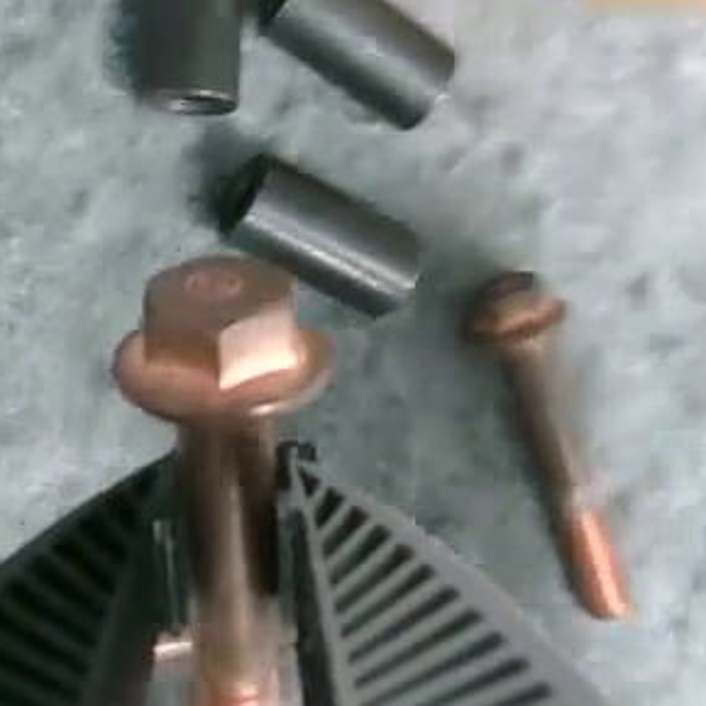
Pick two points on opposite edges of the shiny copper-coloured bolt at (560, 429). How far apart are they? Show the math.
True size: about 7.0 cm
Edges: (498, 279), (627, 590)
Apparent size = sqrt((627 - 498)^2 + (590 - 279)^2) = 337 px
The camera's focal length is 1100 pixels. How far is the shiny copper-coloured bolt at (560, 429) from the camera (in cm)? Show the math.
Distance = focal length * true size / apparent size = 1100 * 7.0 / 337 = 22.8 cm
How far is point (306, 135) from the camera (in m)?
0.207
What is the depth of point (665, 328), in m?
0.234
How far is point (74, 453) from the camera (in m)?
0.193
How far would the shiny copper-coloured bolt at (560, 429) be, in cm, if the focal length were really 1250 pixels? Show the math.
Distance = focal length * true size / apparent size = 1250 * 7.0 / 337 = 26.0 cm
